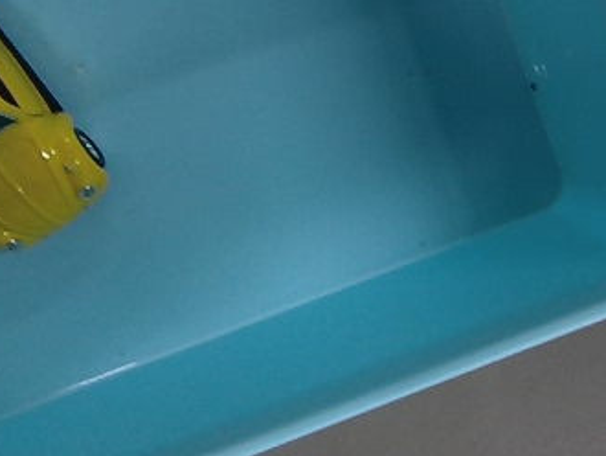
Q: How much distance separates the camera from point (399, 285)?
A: From the viewpoint of this photo, point (399, 285) is 11.7 inches away.
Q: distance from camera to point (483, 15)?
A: Looking through the camera, point (483, 15) is about 12.0 inches away.
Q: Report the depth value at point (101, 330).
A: The scene depth at point (101, 330) is 12.8 inches.
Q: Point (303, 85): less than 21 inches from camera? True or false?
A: true
